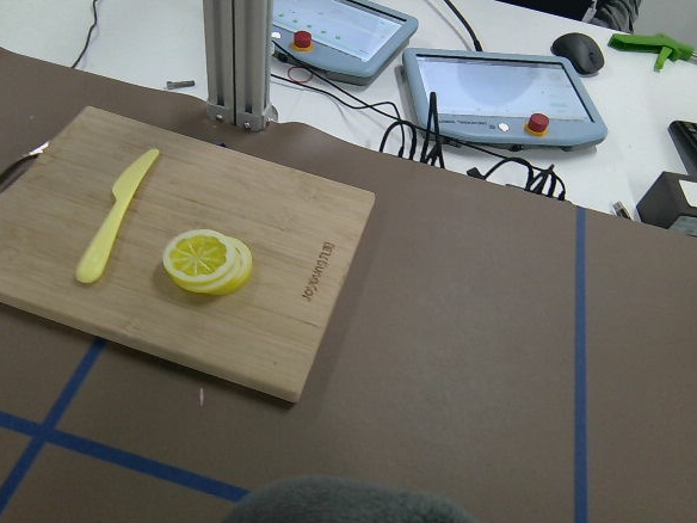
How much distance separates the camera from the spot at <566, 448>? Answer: about 44.0 cm
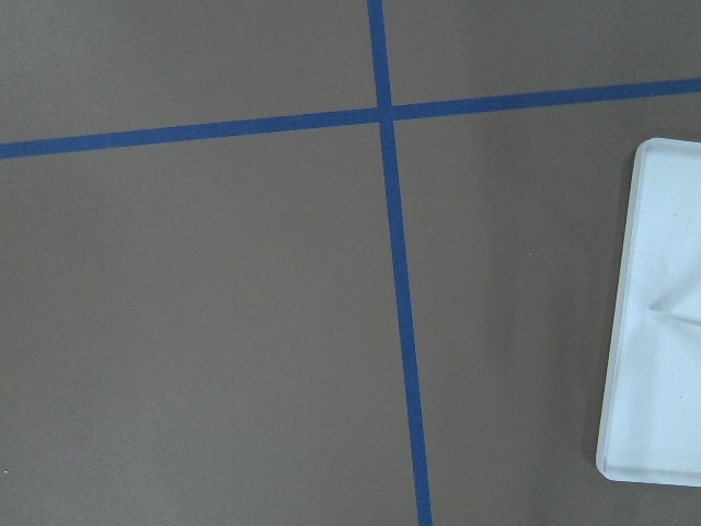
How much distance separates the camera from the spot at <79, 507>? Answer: about 35.9 cm
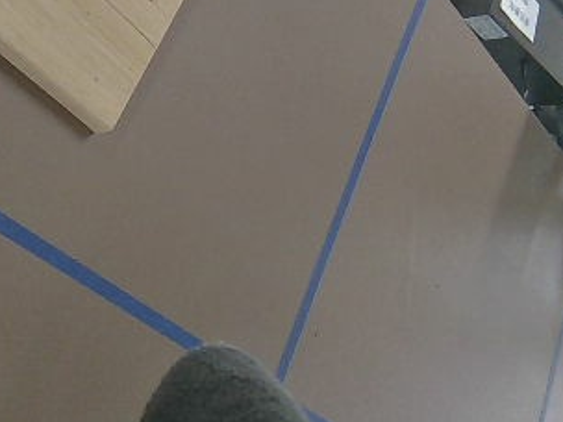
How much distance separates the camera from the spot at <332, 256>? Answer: about 67.4 cm
